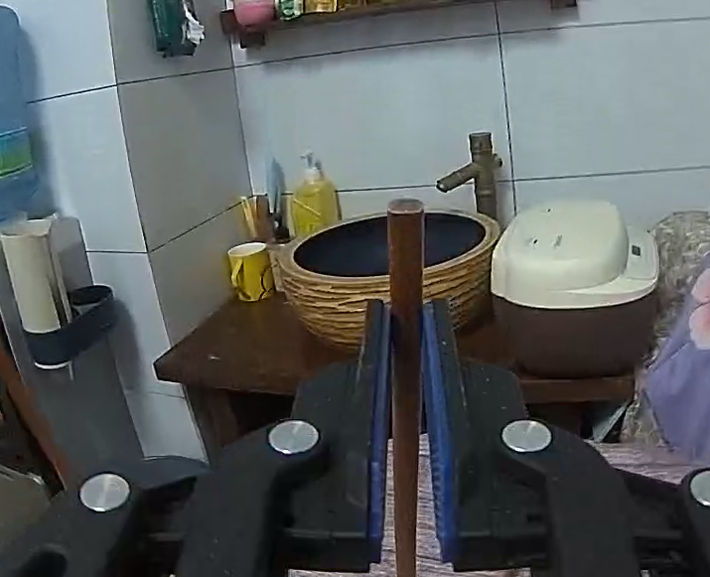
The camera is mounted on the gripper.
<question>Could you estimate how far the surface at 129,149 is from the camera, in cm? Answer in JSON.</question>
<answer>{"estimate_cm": 98.9}</answer>
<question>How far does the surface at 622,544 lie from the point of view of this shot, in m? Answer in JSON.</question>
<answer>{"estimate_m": 0.063}</answer>
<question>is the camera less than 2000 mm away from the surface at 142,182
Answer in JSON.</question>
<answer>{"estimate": true}</answer>
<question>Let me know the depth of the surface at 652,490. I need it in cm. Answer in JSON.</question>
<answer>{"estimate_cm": 7.5}</answer>
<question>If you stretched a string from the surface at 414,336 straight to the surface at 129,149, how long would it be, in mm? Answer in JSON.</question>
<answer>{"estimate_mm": 985}</answer>
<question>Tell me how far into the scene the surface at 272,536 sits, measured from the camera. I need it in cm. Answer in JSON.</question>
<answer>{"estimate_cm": 7.2}</answer>
